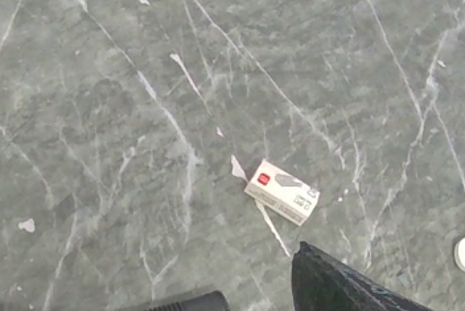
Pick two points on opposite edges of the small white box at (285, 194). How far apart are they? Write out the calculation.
True size ≈ 5.3 cm
Edge pixels: (254, 176), (312, 210)
Apparent size = √((312 - 254)² + (210 - 176)²) = 67 px
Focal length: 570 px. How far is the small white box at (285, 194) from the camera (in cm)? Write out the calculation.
Depth = focal length · true size / apparent size = 570 · 5.3 / 67 = 45.1 cm
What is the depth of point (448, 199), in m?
0.503
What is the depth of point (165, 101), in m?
0.501
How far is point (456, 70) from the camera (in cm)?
57.2
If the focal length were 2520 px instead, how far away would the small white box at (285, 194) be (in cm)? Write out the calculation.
Depth = focal length · true size / apparent size = 2520 · 5.3 / 67 = 199.3 cm
